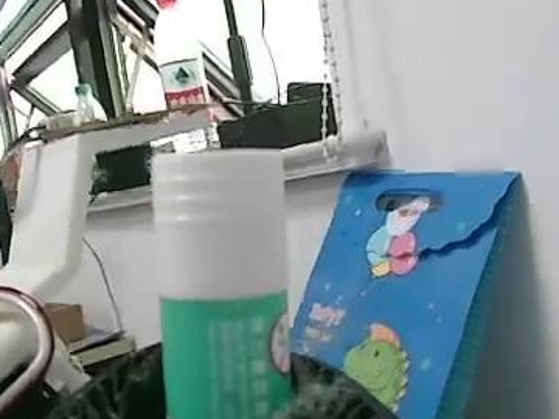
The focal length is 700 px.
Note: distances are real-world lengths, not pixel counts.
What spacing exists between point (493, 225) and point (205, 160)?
1.453ft

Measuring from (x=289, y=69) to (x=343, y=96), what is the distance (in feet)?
0.95

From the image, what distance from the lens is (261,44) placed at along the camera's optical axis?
0.98 meters

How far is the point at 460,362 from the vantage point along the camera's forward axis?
49.8cm

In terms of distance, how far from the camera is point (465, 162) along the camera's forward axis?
0.56 m

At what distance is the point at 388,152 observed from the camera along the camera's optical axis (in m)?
0.63

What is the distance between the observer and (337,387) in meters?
0.11

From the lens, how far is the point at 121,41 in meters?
1.44

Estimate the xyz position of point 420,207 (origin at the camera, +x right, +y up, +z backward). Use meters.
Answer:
(0.114, 0.002, -0.568)

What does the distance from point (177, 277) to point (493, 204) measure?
446 millimetres

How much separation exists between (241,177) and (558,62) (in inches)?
17.34

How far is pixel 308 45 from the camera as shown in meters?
0.89

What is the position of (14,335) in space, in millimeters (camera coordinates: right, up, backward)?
(-53, -25, -139)

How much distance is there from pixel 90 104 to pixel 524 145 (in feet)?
3.27

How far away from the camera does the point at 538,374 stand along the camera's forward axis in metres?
0.54

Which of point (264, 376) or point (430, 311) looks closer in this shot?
point (264, 376)

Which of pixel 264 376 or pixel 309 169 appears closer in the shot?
pixel 264 376

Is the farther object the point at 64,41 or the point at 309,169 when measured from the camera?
the point at 64,41

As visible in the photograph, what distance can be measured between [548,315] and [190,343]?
473mm

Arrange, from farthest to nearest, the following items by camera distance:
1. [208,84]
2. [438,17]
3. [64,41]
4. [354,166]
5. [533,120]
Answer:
[64,41] → [208,84] → [354,166] → [438,17] → [533,120]

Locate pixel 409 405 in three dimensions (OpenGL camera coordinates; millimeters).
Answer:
(95, -144, -509)

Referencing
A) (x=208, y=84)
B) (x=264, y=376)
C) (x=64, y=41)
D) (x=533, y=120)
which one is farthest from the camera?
(x=64, y=41)

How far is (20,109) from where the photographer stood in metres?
2.05
